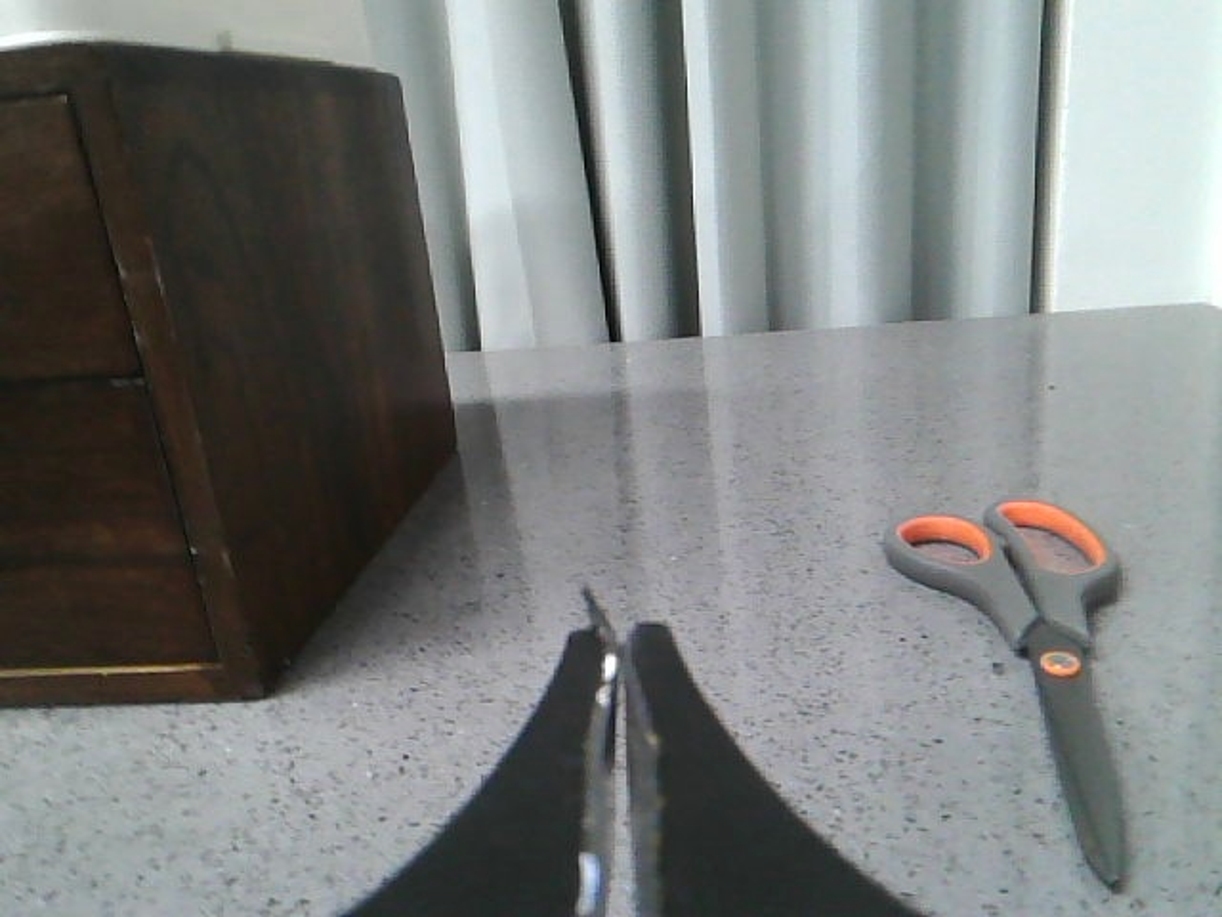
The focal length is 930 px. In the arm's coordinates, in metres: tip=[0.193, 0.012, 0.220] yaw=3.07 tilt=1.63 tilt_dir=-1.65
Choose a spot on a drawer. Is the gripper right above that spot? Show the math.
Drawer: pixel (65, 325)
Going straight down, the gripper lands: below the image
Error right in the image: about -0.157 m
Error up in the image: about 0.175 m
Image right, in the arm's axes = (cos(yaw), sin(yaw)) = (cos(3.07), sin(3.07)) = (-0.997, 0.072)
Image up, in the arm's axes = (-sin(yaw), cos(yaw)) = (-0.072, -0.997)
Move = error right * image right + error up * image up = -0.157 * (-0.997, 0.072) + 0.175 * (-0.072, -0.997) = (0.144, -0.186) m
New position = tip + move = (0.193, 0.012) + (0.144, -0.186) = (0.337, -0.174) m
Distance to move = sqrt(0.144^2 + (-0.186)^2) = 0.235 m
Lined up (within 0.02 m)? 0.235 >= 0.02, so no
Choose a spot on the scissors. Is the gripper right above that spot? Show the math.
Scissors: pixel (1037, 602)
Going straight down, the gripper lands: below the image
Error right in the image: about 0.131 m
Error up in the image: about 0.180 m
Image right, in the arm's axes = (cos(yaw), sin(yaw)) = (cos(3.07), sin(3.07)) = (-0.997, 0.072)
Image up, in the arm's axes = (-sin(yaw), cos(yaw)) = (-0.072, -0.997)
Move = error right * image right + error up * image up = 0.131 * (-0.997, 0.072) + 0.180 * (-0.072, -0.997) = (-0.144, -0.170) m
New position = tip + move = (0.193, 0.012) + (-0.144, -0.170) = (0.049, -0.158) m
Distance to move = sqrt((-0.144)^2 + (-0.170)^2) = 0.223 m
Lined up (within 0.02 m)? 0.223 >= 0.02, so no
